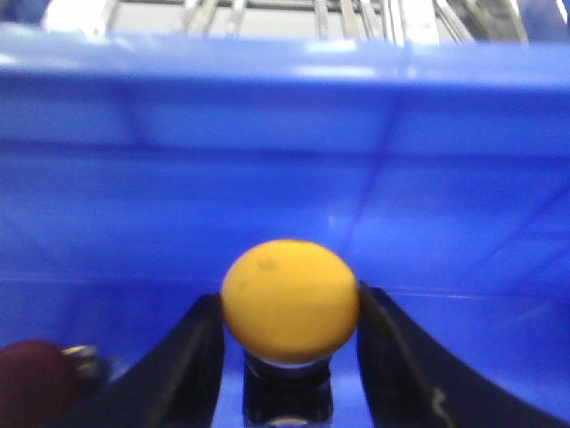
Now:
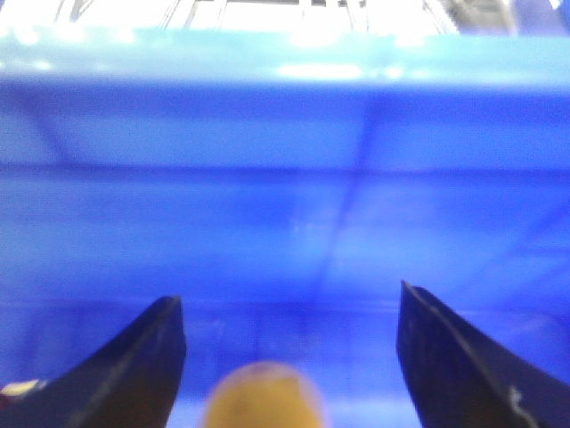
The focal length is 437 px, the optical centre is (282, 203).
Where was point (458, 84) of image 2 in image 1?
[463, 81]
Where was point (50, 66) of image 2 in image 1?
[142, 65]
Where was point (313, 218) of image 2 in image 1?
[337, 199]
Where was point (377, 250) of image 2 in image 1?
[392, 231]
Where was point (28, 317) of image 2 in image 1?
[75, 293]
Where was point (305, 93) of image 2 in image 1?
[339, 87]
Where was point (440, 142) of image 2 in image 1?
[449, 130]
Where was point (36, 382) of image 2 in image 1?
[82, 347]
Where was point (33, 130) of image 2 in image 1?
[116, 116]
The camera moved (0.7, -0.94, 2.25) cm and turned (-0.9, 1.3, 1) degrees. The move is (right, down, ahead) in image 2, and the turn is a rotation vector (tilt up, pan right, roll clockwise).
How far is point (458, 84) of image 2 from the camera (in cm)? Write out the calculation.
Same point in image 1: (463, 81)
Lens distortion: small
Corrected for the turn = (463, 81) rotated by (0.9, -1.3, -1) degrees = (450, 72)
Parallax in y = 72 - 84 = -12 px
Pixels from centre = 72 - 203 = -131 px
Depth = (focal length * move down - pixels from centre * move ahead) / parallax = (437 * (-0.94) - (-131) * 2.25) / (-12) = (-410.78 - (-294.75)) / (-12) = -116.03 / (-12) = 9.7 cm
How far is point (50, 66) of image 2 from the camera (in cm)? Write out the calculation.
Same point in image 1: (142, 65)
Lens distortion: small
Corrected for the turn = (142, 65) rotated by (0.9, -1.3, -1) degrees = (128, 59)
Parallax in x = 128 - 50 = 78 px
Pixels from centre = 128 - 282 = -154 px
Depth = (focal length * move right - pixels from centre * move ahead) / parallax = (437 * 0.7 - (-154) * 2.25) / 78 = (305.9 - (-346.5)) / 78 = 652.4 / 78 = 8.4 cm
